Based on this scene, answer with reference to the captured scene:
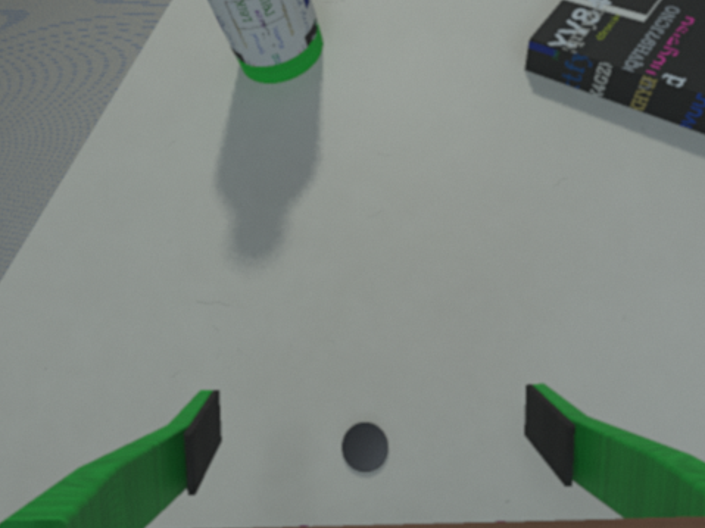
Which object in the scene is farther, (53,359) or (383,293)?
(53,359)

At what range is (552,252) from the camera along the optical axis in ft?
0.77

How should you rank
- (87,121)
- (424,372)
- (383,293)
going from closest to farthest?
(424,372) → (383,293) → (87,121)

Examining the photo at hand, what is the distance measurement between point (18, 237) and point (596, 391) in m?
1.48

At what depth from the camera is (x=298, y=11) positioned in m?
0.29

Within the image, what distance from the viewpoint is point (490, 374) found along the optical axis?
0.703 feet

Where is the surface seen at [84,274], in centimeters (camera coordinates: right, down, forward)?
(-15.8, 0.6, 28.4)

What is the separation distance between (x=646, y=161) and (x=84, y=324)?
0.31 m

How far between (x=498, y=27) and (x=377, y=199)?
0.478 ft

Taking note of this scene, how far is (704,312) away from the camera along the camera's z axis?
0.21 meters

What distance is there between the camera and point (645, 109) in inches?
10.12

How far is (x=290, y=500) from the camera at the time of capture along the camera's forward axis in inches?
8.14

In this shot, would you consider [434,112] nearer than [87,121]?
Yes

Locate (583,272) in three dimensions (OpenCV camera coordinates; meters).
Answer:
(0.108, 0.004, 0.227)

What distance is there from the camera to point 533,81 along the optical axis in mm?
284

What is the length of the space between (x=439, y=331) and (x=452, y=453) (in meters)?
0.05

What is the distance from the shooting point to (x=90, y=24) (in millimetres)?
1679
